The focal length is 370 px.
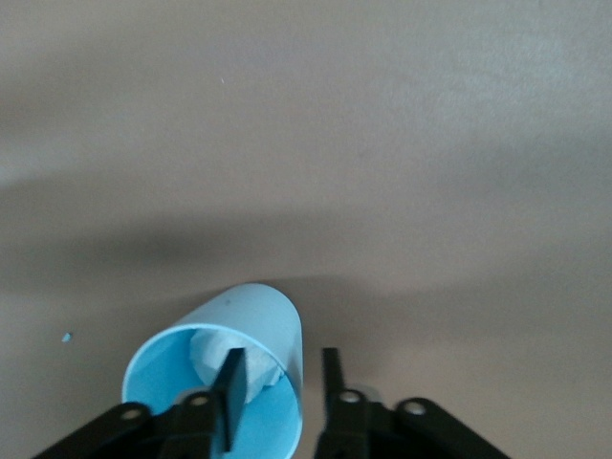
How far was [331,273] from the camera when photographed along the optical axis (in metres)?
0.217

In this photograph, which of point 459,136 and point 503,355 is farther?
point 503,355

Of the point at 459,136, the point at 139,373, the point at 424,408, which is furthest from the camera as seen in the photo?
the point at 459,136

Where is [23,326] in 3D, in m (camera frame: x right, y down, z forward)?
(-0.187, 0.063, 0.240)

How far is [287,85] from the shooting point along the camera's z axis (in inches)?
7.85

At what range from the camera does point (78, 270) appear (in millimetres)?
229

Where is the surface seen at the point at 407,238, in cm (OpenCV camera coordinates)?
(5.6, 0.4, 20.9)

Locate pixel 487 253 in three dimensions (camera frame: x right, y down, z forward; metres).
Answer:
(0.101, 0.013, 0.207)

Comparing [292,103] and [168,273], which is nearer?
[292,103]

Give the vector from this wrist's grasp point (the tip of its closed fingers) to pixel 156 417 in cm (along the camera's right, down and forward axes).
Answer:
(-3.6, -0.2, -5.0)

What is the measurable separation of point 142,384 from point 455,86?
20.7 centimetres

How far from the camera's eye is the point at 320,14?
191 millimetres

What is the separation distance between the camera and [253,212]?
0.214 metres

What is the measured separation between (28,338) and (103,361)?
2.09 inches

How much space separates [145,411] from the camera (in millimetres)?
109

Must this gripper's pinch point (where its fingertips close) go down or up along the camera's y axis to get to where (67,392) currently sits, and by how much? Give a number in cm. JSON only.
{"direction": "down", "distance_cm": 4.9}

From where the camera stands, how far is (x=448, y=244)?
8.19 inches

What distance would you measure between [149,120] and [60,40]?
0.213ft

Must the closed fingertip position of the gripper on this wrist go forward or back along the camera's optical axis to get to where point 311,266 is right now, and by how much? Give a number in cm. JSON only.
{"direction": "forward", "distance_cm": 5.3}

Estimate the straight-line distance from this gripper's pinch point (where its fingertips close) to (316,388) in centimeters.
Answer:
7.9

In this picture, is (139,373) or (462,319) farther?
(462,319)

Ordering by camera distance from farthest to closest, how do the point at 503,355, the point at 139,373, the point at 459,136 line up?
the point at 503,355, the point at 459,136, the point at 139,373

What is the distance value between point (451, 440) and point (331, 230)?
13.2 centimetres

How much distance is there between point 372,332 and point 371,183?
8.9cm

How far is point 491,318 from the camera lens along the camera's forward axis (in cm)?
21.4

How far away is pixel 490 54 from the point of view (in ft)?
0.616

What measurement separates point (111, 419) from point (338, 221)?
0.467ft
